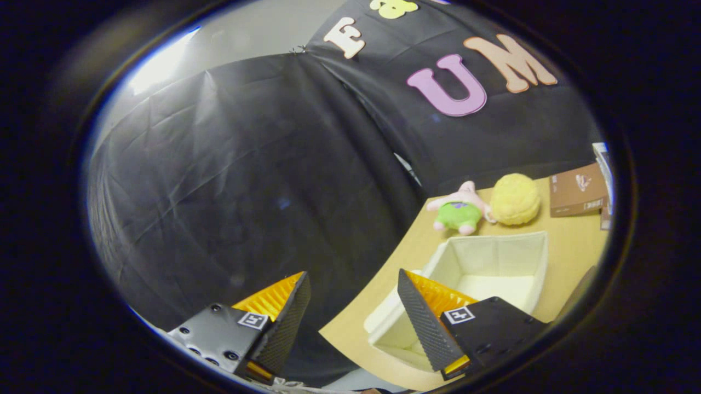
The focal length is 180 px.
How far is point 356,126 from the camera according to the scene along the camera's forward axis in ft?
2.73

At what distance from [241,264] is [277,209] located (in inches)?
10.48

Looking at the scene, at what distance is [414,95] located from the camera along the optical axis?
68.6cm

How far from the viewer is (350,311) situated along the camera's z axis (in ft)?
1.74

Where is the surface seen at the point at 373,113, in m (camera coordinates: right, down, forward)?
(0.106, -0.593, 0.896)

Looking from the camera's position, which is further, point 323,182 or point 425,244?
point 323,182

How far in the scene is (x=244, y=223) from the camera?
53.5 cm

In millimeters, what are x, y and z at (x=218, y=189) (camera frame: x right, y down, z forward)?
(-487, -62, 507)

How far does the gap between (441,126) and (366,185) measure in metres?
0.51

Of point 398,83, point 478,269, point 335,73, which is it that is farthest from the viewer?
point 335,73

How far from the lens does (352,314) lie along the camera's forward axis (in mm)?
507

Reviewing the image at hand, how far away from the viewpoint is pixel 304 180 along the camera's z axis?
66.4 cm

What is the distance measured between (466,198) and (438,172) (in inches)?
19.55

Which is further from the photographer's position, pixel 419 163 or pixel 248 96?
pixel 419 163

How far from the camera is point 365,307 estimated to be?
508 millimetres

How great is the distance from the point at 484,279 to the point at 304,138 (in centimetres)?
83.2

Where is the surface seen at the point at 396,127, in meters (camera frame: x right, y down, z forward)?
(0.229, -0.488, 0.902)

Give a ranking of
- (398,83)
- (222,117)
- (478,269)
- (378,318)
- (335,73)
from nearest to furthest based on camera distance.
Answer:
(478,269) → (378,318) → (222,117) → (398,83) → (335,73)

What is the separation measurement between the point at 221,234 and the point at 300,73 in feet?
3.35

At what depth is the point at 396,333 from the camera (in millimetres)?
217

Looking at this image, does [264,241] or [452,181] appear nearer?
[264,241]

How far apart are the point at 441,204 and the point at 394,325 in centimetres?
46.8

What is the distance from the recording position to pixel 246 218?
54.1 centimetres
